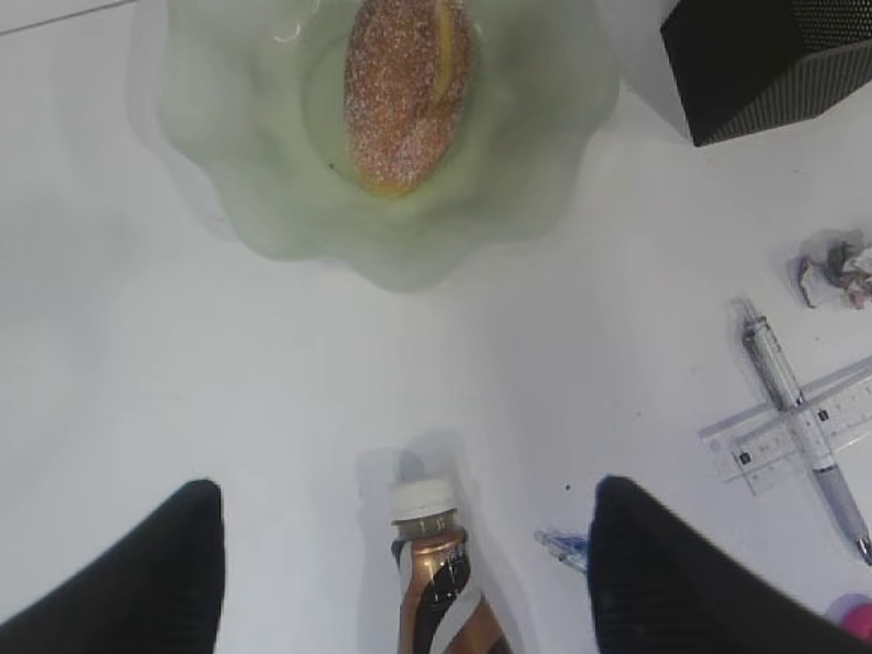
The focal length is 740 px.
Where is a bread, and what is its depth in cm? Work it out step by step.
Pixel: (411, 45)
Endpoints: (345, 97), (465, 97)
Size in the image = 465 - 345 = 120 px
Actual size: about 5.8 cm
Depth = focal length * actual size / size in the image = 740 * 5.8 / 120 = 35.8 cm
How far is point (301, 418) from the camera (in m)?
0.391
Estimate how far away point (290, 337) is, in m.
0.396
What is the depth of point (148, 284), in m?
0.397
